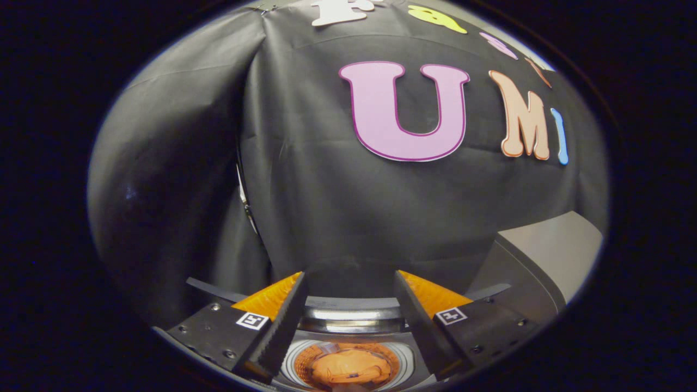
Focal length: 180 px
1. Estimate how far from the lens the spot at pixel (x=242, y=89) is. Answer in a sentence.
Its depth is about 23 centimeters.
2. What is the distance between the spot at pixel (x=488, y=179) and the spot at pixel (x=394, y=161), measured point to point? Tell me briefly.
approx 22 centimeters
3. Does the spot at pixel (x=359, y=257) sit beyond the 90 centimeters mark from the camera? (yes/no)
No.
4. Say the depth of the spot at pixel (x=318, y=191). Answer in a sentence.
It's 35 centimeters away.
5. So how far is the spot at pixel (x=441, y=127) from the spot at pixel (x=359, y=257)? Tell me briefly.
Close to 36 centimeters.
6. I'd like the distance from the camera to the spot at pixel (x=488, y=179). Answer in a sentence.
Its depth is about 31 centimeters.
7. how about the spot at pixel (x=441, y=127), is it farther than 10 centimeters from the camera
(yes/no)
Yes.
